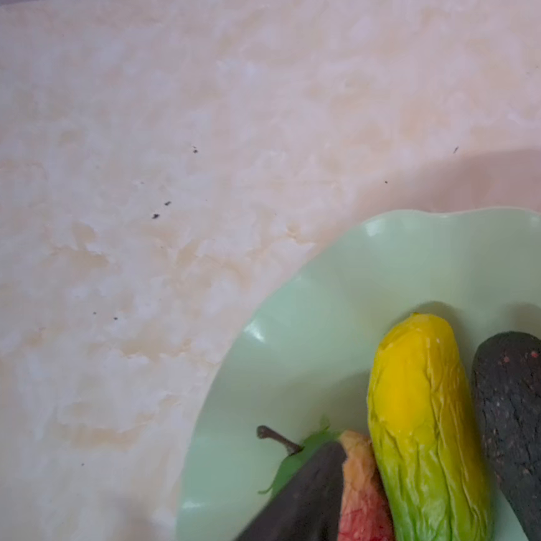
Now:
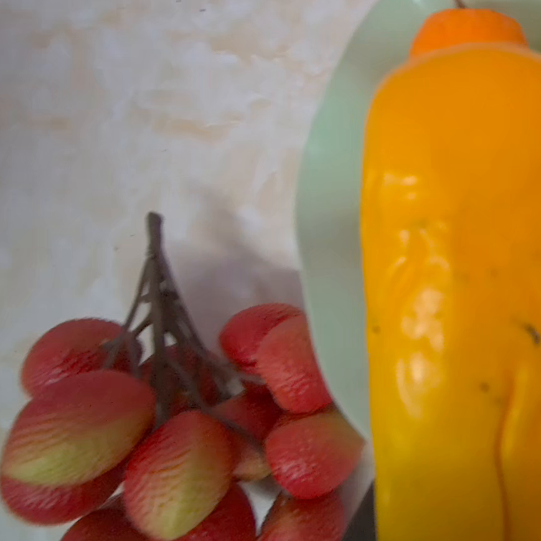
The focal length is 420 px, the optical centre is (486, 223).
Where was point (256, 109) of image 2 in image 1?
[165, 406]
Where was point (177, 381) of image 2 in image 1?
out of view
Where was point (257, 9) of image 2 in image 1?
[162, 309]
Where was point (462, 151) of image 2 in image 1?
out of view
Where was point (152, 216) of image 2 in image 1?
out of view
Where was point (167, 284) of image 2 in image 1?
out of view
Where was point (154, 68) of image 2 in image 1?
[72, 382]
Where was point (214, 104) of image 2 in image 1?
[127, 409]
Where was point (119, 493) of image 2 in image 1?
out of view
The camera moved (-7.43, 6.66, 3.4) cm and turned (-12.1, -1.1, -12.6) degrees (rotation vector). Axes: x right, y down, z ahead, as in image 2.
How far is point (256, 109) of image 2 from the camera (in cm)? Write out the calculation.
In image 1: (165, 406)
Lens distortion: small, but non-square pixels can throw off triangulation
Depth by eye ~ 24.2 cm
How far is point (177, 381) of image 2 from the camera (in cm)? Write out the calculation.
In image 1: out of view, so can't triangulate
Depth by eye ~ 18.8 cm
